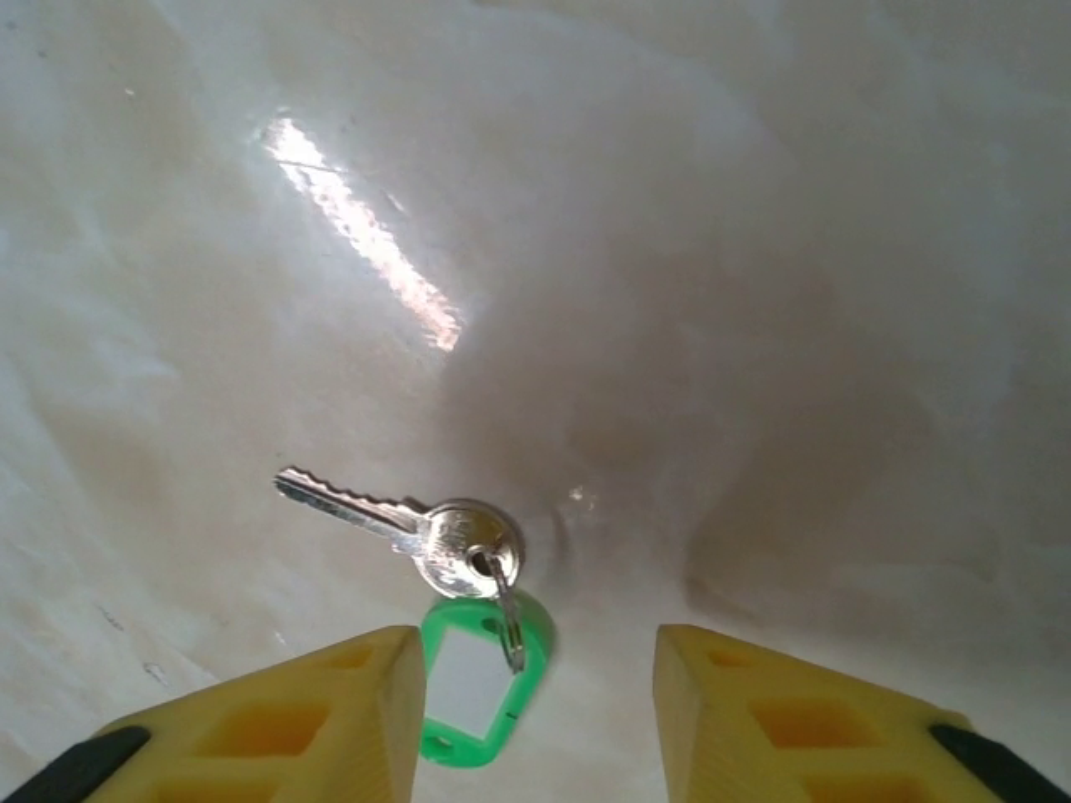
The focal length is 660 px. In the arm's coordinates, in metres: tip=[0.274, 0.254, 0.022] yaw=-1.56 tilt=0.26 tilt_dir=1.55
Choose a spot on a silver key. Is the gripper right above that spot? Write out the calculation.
Silver key: at (439, 539)
Going straight down, the gripper lands at: (561, 592)
Offset right in the picture ≈ -0.020 m
Offset up in the picture ≈ 0.008 m
Picture right, in the arm's axes = (cos(yaw), sin(yaw)) = (cos(-1.56), sin(-1.56)) = (0.011, -1.000)
Picture up, in the arm's axes = (-sin(yaw), cos(yaw)) = (1.000, 0.011)
Move = offset right × picture right + offset up × picture up = -0.020 × (0.011, -1.000) + 0.008 × (1.000, 0.011) = (0.008, 0.020) m
Goal = tip + move = (0.274, 0.254) + (0.008, 0.020) = (0.282, 0.274) m
Length of the move = √(0.008² + 0.020²) = 0.022 m
Lined up (within 0.02 m)? 0.022 ≥ 0.02, so no
